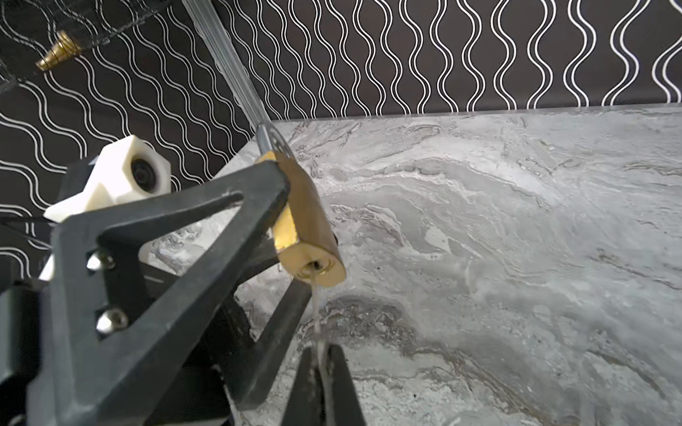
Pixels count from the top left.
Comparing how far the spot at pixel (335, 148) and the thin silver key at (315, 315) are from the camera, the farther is the spot at pixel (335, 148).
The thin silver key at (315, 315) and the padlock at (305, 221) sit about 21.8 cm from each other.
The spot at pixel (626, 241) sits 28.6 cm from the camera.
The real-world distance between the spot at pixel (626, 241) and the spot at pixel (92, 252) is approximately 36.8 cm.
